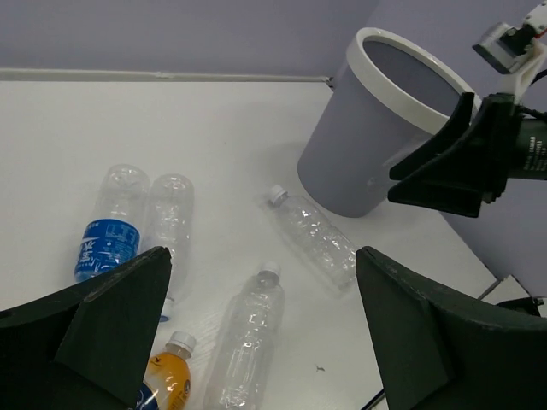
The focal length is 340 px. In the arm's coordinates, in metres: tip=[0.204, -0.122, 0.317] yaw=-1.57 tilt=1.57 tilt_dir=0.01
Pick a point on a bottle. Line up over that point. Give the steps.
Bottle: pixel (236, 386)
Spot straight below the gripper: (170, 376)
Offset right in the image ~ 0.087 m
Offset up in the image ~ 0.009 m (measured in the arm's xy plane; from this camera angle, the point appears below the landing spot)
Image right, in the arm's axes = (cos(yaw), sin(yaw)) = (cos(-1.57), sin(-1.57)) = (0.001, -1.000)
Image up, in the arm's axes = (-sin(yaw), cos(yaw)) = (1.000, 0.001)
Move = offset right * image right + offset up * image up = 0.087 * (0.001, -1.000) + 0.009 * (1.000, 0.001) = (0.009, -0.087) m
New position = tip + move = (0.204, -0.122) + (0.009, -0.087) = (0.213, -0.209) m
Distance to move = sqrt(0.009**2 + (-0.087)**2) = 0.087 m
Lined up already (within 0.02 m)? 0.087 >= 0.02, so no
